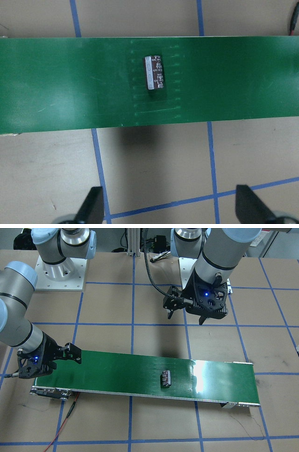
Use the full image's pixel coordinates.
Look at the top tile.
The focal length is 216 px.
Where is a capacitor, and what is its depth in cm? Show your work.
Position in the image: (153, 73)
Opposite edges: (152, 55), (156, 89)
Size in the image = √((156 - 152)² + (89 - 55)²) = 34 px
Actual size ≈ 5.5 cm
Depth = focal length · actual size / size in the image = 216 · 5.5 / 34 = 34.9 cm
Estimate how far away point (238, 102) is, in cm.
39.3
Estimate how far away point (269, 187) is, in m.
0.51
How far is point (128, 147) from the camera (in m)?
0.45
